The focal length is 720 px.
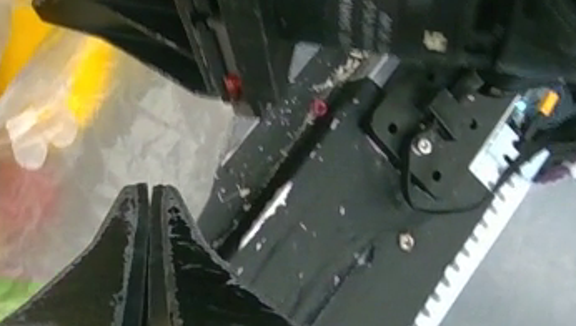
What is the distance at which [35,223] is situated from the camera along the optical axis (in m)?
0.282

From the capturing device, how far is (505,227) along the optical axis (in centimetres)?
46.9

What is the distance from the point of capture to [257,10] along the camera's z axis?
0.570 ft

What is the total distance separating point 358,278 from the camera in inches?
16.28

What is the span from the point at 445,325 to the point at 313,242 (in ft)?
0.335

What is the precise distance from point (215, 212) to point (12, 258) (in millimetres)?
127

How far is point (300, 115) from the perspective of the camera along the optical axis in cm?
41.1

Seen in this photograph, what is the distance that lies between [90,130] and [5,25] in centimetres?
5.7

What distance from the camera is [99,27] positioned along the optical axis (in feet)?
0.795

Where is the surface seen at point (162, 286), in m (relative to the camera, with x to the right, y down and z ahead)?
(-0.016, 0.016, 0.092)

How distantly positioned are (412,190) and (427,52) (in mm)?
240

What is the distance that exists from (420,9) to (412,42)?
10 mm

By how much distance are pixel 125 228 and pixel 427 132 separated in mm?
327

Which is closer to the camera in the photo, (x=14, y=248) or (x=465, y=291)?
(x=14, y=248)

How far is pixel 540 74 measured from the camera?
7.41 inches

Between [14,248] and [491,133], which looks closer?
[14,248]

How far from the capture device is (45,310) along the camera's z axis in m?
0.082

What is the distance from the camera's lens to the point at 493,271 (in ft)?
1.524

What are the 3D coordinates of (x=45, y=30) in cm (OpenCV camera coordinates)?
(-10.3, -5.6, 29.3)

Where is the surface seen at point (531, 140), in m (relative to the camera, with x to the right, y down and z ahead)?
(0.147, -0.015, 0.476)
